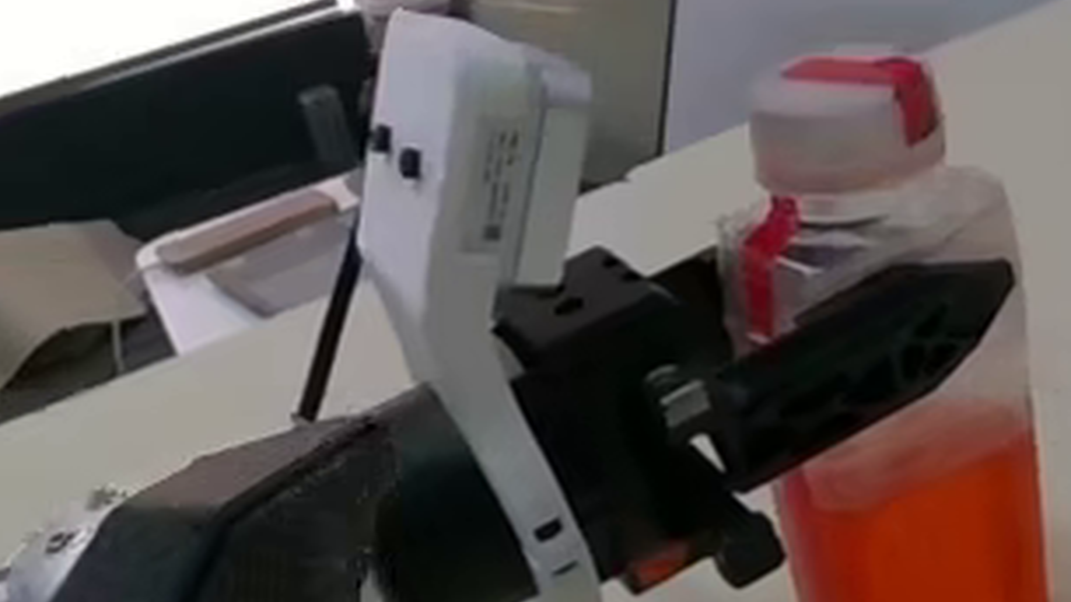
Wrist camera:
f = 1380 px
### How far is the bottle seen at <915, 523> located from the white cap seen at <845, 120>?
9.2 centimetres

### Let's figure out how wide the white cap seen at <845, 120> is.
3.6 centimetres

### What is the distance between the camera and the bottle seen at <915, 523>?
30.1 centimetres

